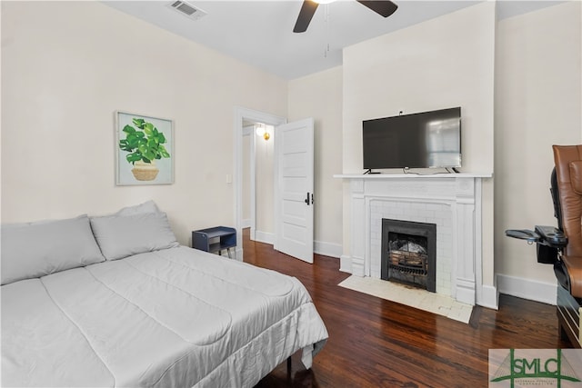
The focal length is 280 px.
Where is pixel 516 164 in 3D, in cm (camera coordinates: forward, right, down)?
(288, 233, -30)

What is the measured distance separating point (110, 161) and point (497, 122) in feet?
13.0

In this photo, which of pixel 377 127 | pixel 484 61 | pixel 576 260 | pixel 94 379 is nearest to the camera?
pixel 94 379

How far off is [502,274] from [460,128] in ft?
5.37

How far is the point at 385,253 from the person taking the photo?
330 cm

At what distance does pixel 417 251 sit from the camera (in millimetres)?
3152

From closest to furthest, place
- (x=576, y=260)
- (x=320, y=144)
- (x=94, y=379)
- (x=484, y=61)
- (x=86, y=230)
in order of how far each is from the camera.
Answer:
1. (x=94, y=379)
2. (x=576, y=260)
3. (x=86, y=230)
4. (x=484, y=61)
5. (x=320, y=144)

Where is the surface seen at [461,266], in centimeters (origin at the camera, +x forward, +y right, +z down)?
(281, 171, 73)

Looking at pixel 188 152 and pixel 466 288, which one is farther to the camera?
pixel 188 152

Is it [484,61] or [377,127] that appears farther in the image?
[377,127]

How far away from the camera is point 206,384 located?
1.20 m

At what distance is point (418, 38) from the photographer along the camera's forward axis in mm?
3066

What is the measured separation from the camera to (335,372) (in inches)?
71.1

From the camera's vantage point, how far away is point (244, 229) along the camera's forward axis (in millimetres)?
6652

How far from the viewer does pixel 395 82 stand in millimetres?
3250

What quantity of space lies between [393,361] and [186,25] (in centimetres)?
366

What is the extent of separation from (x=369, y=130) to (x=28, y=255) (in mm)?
3276

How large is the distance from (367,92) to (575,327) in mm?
2828

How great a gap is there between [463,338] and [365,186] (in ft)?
5.95

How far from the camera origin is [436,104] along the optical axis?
2986mm

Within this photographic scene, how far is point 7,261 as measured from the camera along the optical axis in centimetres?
181

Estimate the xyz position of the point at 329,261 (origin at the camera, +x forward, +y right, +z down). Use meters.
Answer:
(4.16, 0.57, 1.00)

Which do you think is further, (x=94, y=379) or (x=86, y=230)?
(x=86, y=230)
